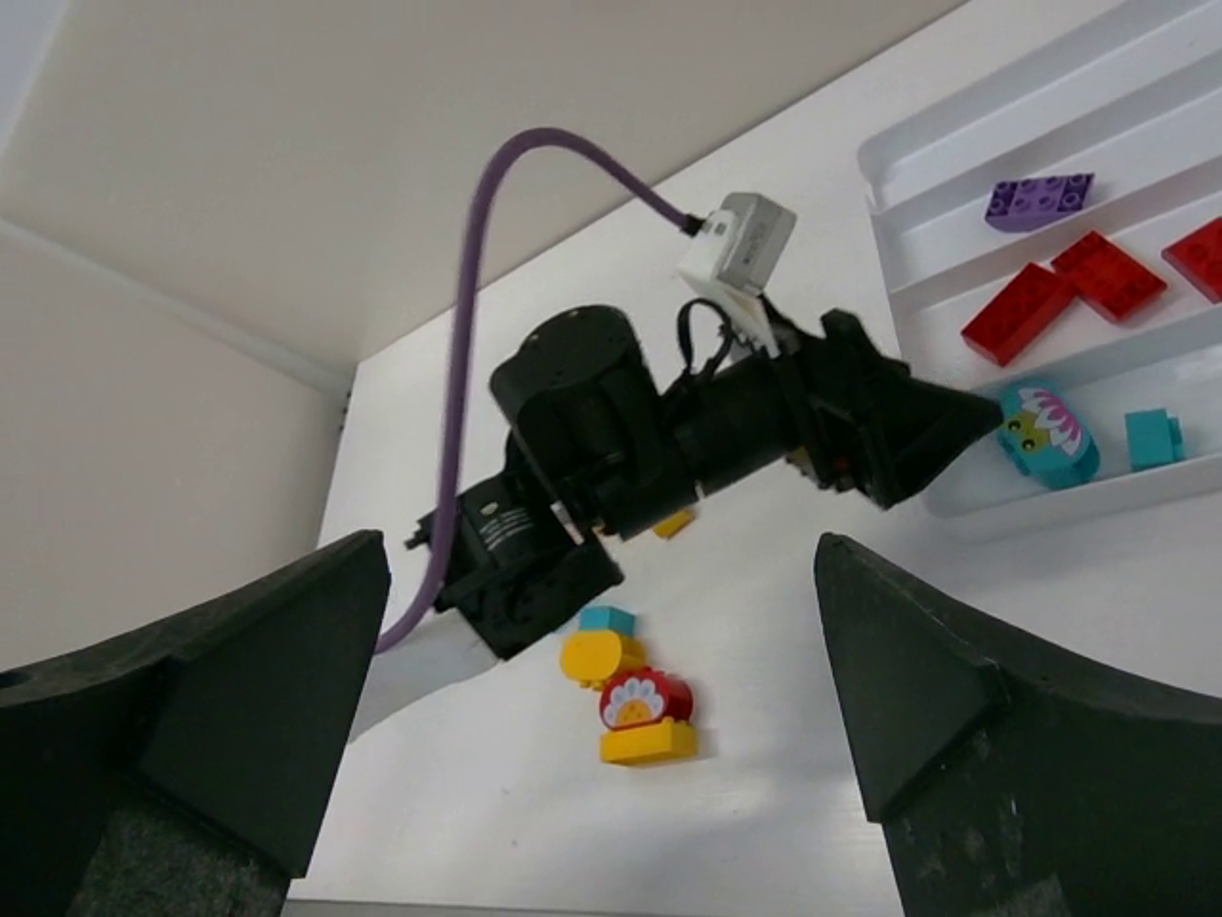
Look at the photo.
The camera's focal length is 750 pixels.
Measured across, the purple-teal brick at (1024, 205) comes to 0.04 metres.
Measured across, the small red brick at (1037, 295) comes to 0.04 metres.
Lengthwise, the small red brick at (1037, 295) comes in at around 0.07 metres.
The small red brick at (1037, 295) is at a depth of 0.48 metres.
